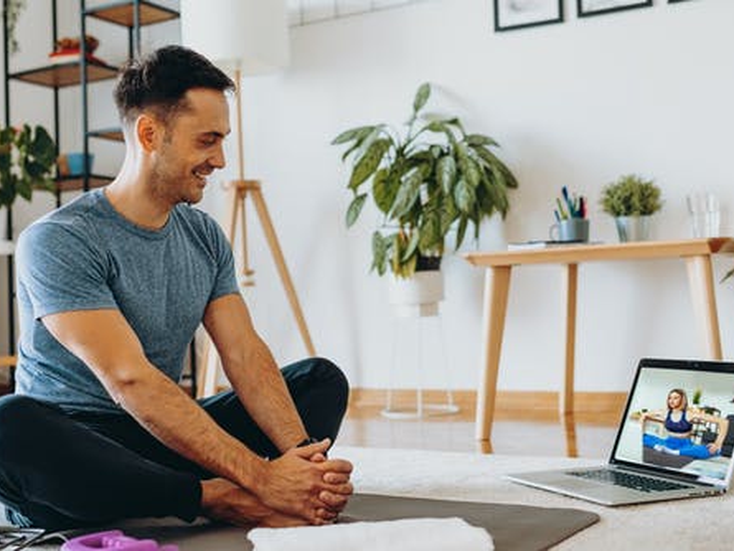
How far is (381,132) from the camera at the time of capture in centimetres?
423

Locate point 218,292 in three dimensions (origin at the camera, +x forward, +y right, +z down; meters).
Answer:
(2.04, -0.27, 0.03)

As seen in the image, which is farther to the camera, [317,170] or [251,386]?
[317,170]

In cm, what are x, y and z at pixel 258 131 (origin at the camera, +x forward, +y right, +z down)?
(450, -44, -59)

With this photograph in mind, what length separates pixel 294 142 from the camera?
174 inches

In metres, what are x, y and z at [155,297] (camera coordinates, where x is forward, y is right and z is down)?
(1.88, -0.36, 0.04)

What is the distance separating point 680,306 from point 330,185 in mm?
1389

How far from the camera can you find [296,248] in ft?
14.5

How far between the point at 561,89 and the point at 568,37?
0.18 meters

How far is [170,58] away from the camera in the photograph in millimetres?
1851

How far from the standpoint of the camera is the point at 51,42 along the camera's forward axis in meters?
5.22

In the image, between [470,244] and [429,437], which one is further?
[470,244]

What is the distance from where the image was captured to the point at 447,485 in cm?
226

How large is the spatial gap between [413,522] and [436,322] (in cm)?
253

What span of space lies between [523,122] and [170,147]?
232cm

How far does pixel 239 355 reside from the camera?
197 cm

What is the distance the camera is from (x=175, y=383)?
1821 millimetres

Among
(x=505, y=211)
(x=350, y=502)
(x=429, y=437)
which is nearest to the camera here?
(x=350, y=502)

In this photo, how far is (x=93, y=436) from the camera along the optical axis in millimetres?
1644

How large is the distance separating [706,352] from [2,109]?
332cm

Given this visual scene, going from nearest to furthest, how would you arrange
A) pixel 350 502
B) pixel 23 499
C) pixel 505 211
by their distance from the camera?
pixel 23 499
pixel 350 502
pixel 505 211

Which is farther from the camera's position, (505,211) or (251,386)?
(505,211)

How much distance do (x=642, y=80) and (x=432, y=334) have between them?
1.16 metres
